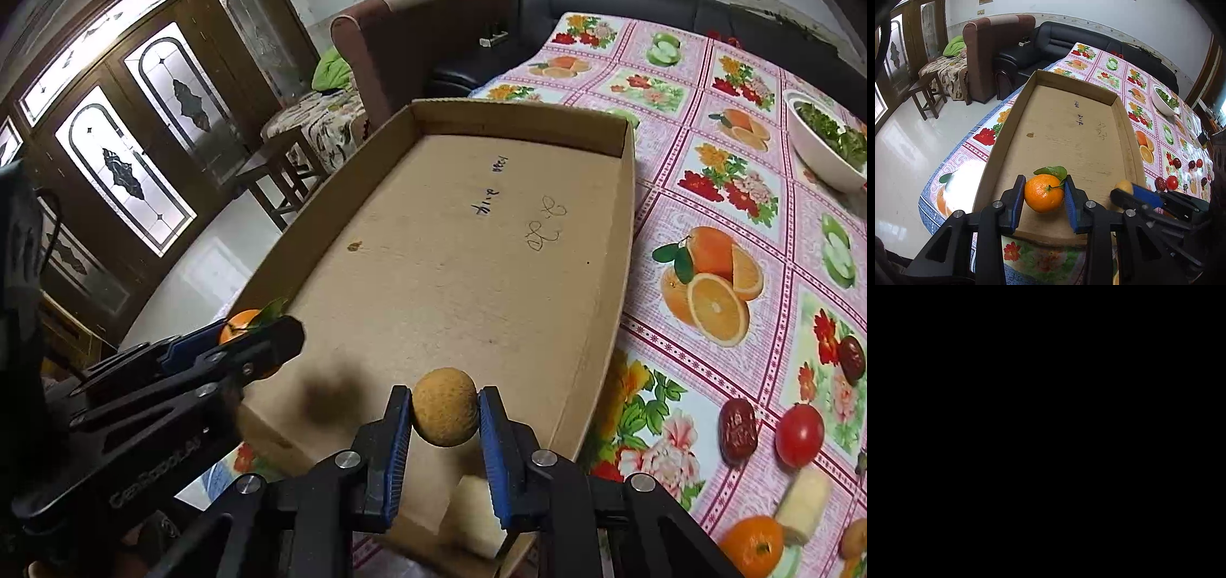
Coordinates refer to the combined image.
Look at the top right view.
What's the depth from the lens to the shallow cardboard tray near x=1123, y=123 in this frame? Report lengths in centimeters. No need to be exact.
The shallow cardboard tray near x=1123, y=123 sits about 24 cm away.
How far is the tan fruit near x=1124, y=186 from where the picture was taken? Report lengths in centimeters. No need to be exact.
It's 13 cm away.
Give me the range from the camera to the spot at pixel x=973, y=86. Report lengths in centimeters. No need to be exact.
120 cm, roughly.
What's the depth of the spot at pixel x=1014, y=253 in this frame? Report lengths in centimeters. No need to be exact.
11 cm from the camera.
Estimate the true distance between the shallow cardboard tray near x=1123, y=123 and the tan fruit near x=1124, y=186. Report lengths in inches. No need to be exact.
That's roughly 6 in.
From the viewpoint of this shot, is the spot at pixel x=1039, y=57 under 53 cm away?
No
